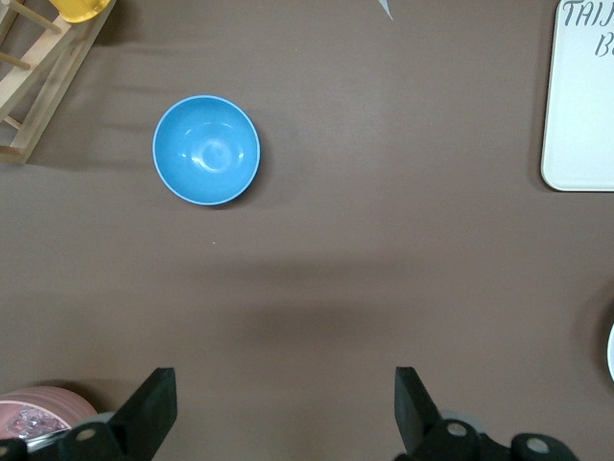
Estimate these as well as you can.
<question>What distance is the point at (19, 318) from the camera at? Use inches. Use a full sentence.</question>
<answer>The distance between the lens and the point at (19, 318) is 21.6in.</answer>
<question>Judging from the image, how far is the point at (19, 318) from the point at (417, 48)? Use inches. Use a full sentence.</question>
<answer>Measured in 3D, the distance from the point at (19, 318) to the point at (417, 48) is 27.2in.</answer>
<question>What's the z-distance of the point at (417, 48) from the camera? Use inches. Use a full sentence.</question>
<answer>The estimated depth of the point at (417, 48) from the camera is 19.4in.</answer>
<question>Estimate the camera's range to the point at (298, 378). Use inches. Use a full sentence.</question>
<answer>The image puts the point at (298, 378) at a depth of 22.1in.</answer>
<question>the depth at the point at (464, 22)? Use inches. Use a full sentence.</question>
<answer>From the viewpoint of this photo, the point at (464, 22) is 19.2in away.</answer>
